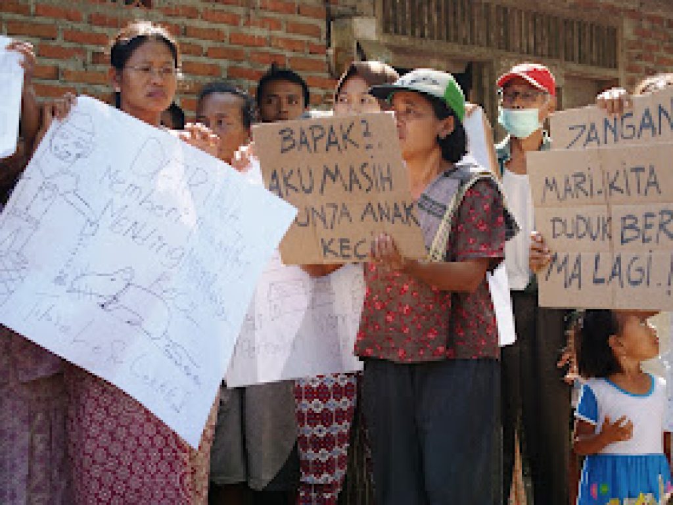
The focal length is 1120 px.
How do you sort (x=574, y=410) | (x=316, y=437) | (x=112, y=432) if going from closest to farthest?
(x=112, y=432) < (x=316, y=437) < (x=574, y=410)

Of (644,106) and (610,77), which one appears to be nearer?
(644,106)

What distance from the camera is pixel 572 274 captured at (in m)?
3.56

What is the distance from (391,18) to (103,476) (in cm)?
396

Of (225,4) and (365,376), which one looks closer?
(365,376)

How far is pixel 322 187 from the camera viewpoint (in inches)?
134

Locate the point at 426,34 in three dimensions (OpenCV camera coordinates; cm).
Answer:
(54, -131, 675)

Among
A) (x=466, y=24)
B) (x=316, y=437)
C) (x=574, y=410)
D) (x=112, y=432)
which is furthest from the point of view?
(x=466, y=24)

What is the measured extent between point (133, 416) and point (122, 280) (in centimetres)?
43

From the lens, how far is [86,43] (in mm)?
5168

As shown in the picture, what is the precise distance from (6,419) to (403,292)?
1.23 meters

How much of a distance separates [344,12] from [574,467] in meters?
2.92

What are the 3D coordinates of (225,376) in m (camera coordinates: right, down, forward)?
(-0.39, 0.44, 3.94)

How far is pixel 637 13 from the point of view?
812 cm

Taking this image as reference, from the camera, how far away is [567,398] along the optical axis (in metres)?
4.46

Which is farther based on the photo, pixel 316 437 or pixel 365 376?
pixel 316 437

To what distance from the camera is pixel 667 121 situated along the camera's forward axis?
11.2 feet

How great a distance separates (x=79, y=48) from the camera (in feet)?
16.9

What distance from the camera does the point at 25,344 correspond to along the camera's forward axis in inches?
127

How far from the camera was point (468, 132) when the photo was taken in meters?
4.31

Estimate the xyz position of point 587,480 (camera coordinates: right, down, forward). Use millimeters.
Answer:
(952, 867, 4254)

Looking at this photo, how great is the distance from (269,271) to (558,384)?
52.1 inches

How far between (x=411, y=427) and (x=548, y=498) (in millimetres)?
1256
